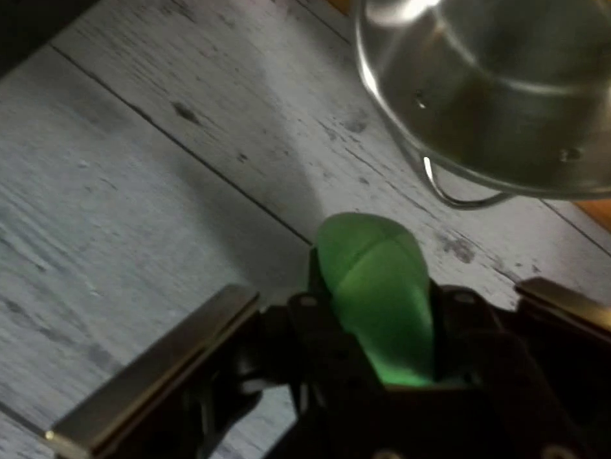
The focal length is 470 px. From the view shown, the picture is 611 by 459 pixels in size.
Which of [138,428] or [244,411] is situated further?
[244,411]

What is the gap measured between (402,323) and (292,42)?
0.599 feet

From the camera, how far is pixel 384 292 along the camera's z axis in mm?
125

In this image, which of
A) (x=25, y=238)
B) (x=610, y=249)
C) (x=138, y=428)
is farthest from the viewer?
(x=610, y=249)

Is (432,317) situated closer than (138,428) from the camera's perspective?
No

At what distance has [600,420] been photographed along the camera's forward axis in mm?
105

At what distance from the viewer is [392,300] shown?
0.123 meters

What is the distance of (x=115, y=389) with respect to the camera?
0.298 feet

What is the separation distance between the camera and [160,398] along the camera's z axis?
0.287 ft

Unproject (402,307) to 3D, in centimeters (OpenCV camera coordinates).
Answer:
(2.5, 2.0, 12.2)

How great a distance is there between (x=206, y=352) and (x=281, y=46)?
0.192 meters

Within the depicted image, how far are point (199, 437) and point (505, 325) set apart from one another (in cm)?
7.7

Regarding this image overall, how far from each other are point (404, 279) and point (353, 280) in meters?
0.014

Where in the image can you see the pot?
(526, 111)

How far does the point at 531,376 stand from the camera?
0.091 meters

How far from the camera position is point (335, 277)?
0.444ft

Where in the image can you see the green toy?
(376, 264)

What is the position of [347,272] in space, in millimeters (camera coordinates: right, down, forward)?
(12, 12, 131)

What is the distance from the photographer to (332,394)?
8.5cm
